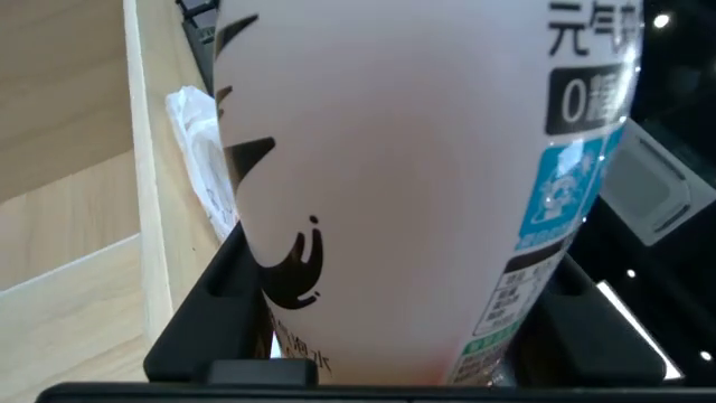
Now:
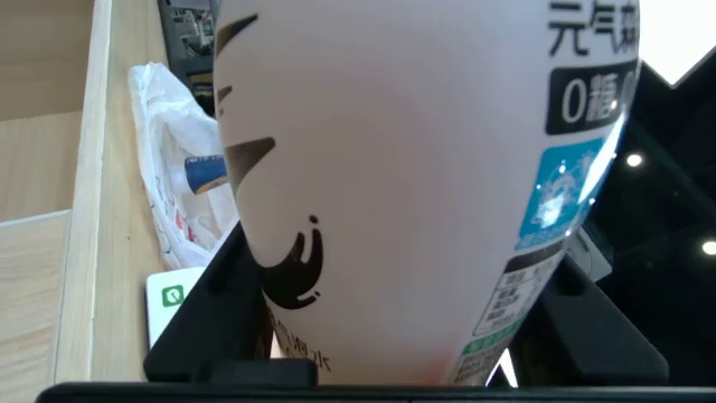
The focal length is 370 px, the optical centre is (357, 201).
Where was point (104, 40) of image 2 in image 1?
[139, 77]
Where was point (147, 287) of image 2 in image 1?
hidden
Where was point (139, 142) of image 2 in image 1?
[186, 162]
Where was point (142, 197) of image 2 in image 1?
[200, 210]
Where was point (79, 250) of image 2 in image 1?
[152, 265]
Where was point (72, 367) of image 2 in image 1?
hidden
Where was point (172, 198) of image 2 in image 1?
[230, 207]
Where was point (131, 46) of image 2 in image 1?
[165, 76]
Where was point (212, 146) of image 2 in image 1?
hidden
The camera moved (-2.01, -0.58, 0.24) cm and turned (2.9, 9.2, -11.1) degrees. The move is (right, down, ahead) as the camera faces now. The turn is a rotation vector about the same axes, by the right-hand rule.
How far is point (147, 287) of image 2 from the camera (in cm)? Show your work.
Same point in image 1: hidden, so can't triangulate
Estimated depth ~ 32.6 cm
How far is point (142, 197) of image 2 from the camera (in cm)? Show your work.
Same point in image 1: (200, 210)
Lens distortion: small
Corrected for the turn = (200, 210) rotated by (-2.9, -9.2, 11.1) degrees = (124, 191)
Shift in x = 124 - 142 = -18 px
Pixels from centre = 124 - 357 = -233 px
Depth = (focal length * move right - pixels from centre * move ahead) / shift = (370 * (-2.01) - (-233) * 0.24) / (-18) = (-743.7 - (-55.92)) / (-18) = -687.78 / (-18) = 38.2 cm
